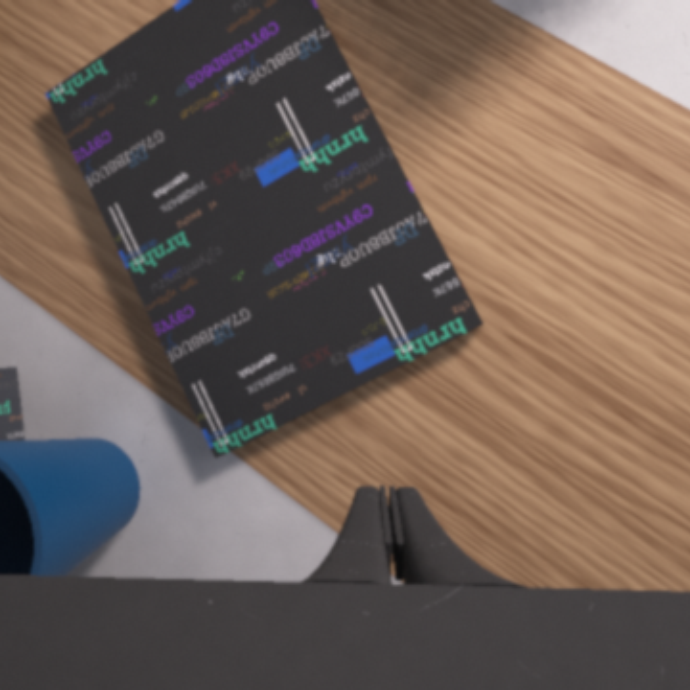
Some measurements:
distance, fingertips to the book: 14.1 cm
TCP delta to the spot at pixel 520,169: Right: 5.6 cm, up: 9.6 cm and forward: 9.6 cm
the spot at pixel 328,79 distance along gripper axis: 10.9 cm
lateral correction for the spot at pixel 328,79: Left: 2.0 cm
